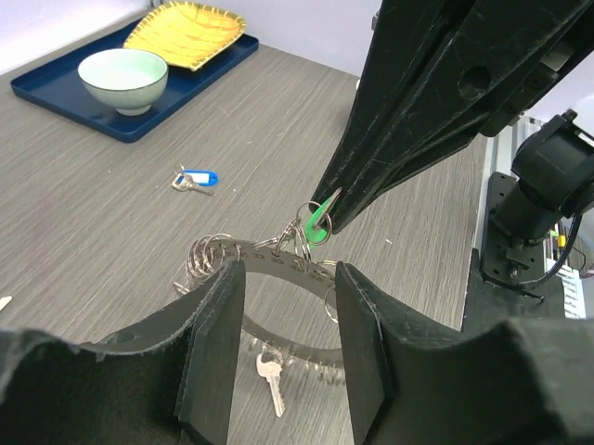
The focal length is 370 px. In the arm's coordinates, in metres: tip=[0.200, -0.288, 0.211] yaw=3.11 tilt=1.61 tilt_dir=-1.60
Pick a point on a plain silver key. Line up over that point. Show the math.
Plain silver key: at (269, 370)
Going straight down, the gripper lands at: (267, 406)
Error right in the image ≈ 0.000 m
Error up in the image ≈ 0.029 m
Image right, in the arm's axes = (cos(yaw), sin(yaw)) = (cos(3.11), sin(3.11)) = (-1.000, 0.032)
Image up, in the arm's axes = (-sin(yaw), cos(yaw)) = (-0.032, -1.000)
Move = error right × image right + error up × image up = 0.000 × (-1.000, 0.032) + 0.029 × (-0.032, -1.000) = (-0.001, -0.029) m
Goal = tip + move = (0.200, -0.288) + (-0.001, -0.029) = (0.199, -0.317) m
Length of the move = √((-0.001)² + (-0.029)²) = 0.029 m
Already lined up (within 0.02 m)? 0.029 ≥ 0.02, so no
